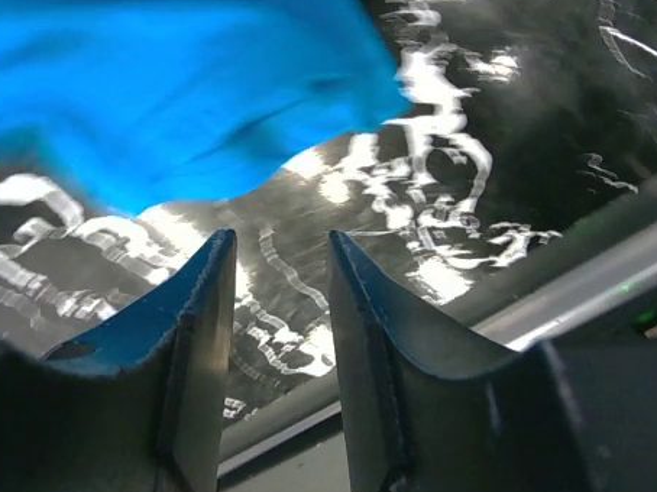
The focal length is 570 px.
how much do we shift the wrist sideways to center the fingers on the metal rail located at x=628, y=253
15.1 centimetres to the right.
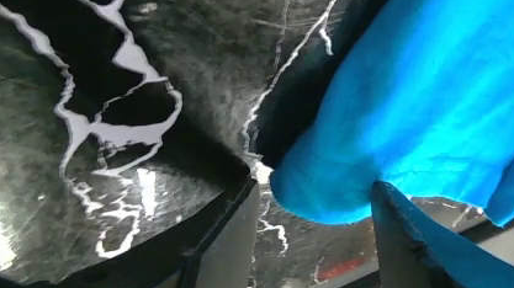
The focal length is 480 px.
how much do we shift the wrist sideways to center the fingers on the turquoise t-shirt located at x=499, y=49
5.9 centimetres to the right.
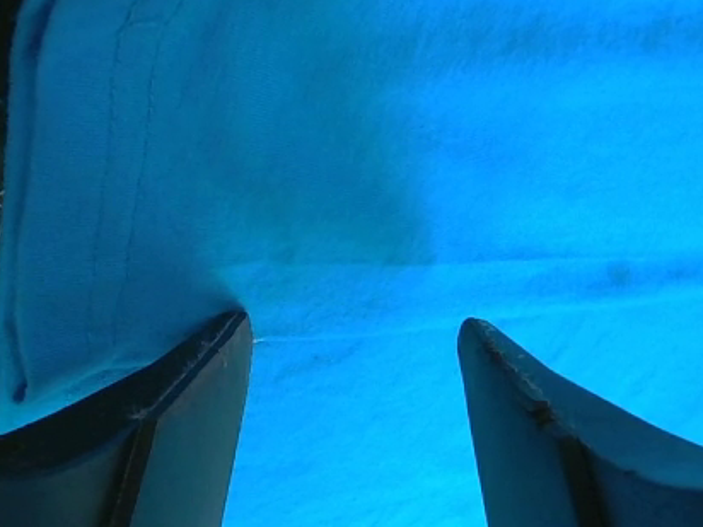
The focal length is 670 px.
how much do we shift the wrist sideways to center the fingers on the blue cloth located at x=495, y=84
3.2 centimetres to the right.
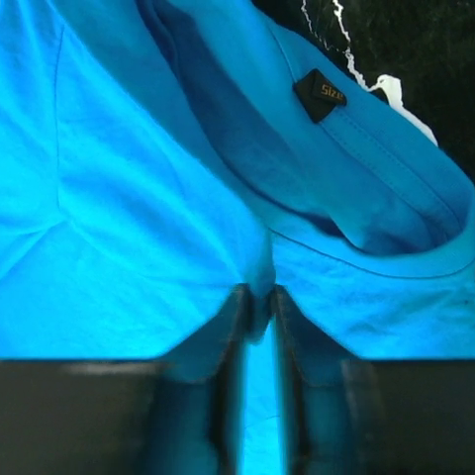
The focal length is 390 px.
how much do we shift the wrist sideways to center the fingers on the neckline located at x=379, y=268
5.4 centimetres to the right.
